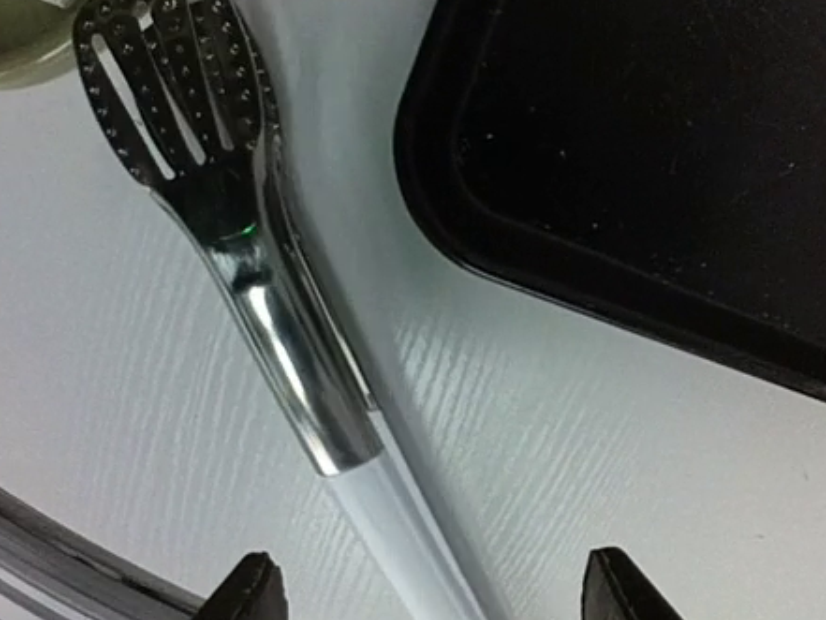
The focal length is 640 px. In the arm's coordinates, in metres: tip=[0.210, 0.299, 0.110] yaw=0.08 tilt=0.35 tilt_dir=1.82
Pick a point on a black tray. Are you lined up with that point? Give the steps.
Black tray: pixel (723, 107)
Where the gripper would land: (455, 376)
Offset right in the picture ≈ 0.088 m
Offset up in the picture ≈ 0.086 m
Picture right, in the arm's axes = (cos(yaw), sin(yaw)) = (cos(0.08), sin(0.08)) = (0.997, 0.080)
Picture up, in the arm's axes = (-sin(yaw), cos(yaw)) = (-0.080, 0.997)
Move = offset right × picture right + offset up × picture up = 0.088 × (0.997, 0.080) + 0.086 × (-0.080, 0.997) = (0.081, 0.093) m
Goal = tip + move = (0.210, 0.299) + (0.081, 0.093) = (0.291, 0.392) m
Length of the move = √(0.081² + 0.093²) = 0.123 m
Lined up (within 0.02 m)? 0.123 ≥ 0.02, so no
